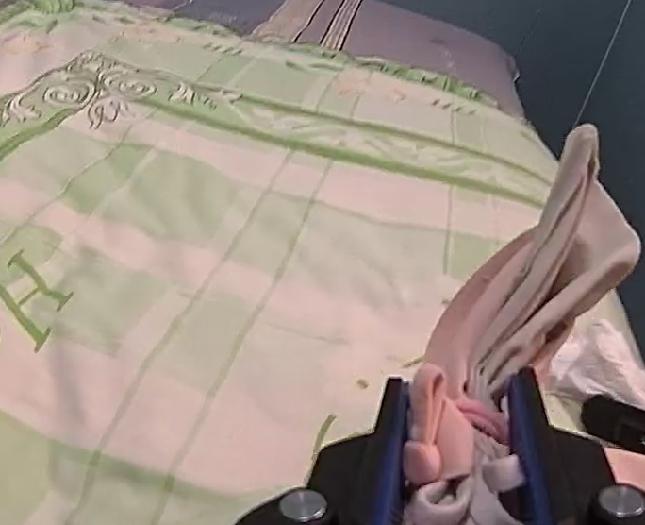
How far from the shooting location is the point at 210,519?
0.262 metres

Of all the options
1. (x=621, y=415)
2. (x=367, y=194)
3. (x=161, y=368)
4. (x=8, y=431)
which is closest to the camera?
(x=621, y=415)

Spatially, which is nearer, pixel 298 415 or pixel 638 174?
pixel 298 415

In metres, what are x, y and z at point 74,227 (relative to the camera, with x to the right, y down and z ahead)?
(-0.203, -0.027, 0.440)

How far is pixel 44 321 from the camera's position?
1.154ft

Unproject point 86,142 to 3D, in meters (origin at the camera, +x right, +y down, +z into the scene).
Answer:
(-0.245, -0.117, 0.547)

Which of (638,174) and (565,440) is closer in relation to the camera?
(565,440)

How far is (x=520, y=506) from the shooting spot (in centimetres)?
9.0

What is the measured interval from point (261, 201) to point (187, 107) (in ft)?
0.674

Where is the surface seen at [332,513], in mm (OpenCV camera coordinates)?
(0, 36, 80)

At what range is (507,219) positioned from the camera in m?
0.552

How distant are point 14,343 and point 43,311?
0.113 ft

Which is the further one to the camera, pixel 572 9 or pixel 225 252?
pixel 572 9

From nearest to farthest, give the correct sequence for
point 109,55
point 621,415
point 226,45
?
point 621,415 → point 109,55 → point 226,45

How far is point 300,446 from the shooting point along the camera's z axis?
1.029 feet

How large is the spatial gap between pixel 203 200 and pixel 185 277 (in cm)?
10.9

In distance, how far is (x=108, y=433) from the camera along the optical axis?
0.292 m

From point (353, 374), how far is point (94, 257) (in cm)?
21.2

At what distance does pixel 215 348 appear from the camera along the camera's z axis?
36.2cm

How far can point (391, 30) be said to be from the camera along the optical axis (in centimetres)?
135.4

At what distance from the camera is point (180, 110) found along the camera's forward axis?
25.20 inches

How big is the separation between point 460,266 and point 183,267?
0.751ft

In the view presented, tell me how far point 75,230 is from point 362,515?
41.7cm
